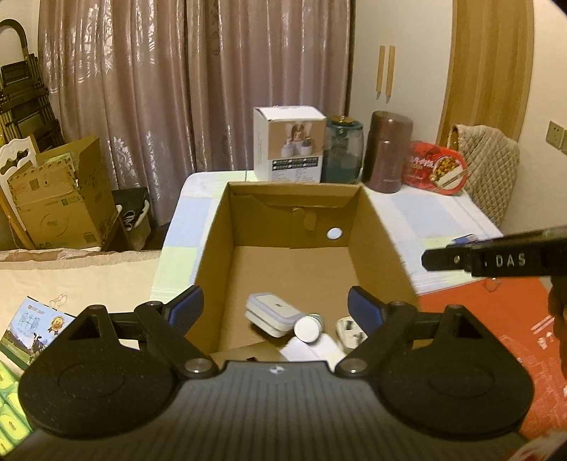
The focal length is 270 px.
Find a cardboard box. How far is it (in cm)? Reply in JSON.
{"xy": [288, 133], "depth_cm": 52.9}
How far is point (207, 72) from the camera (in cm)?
119.3
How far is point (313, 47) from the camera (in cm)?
119.3
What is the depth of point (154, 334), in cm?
7.2
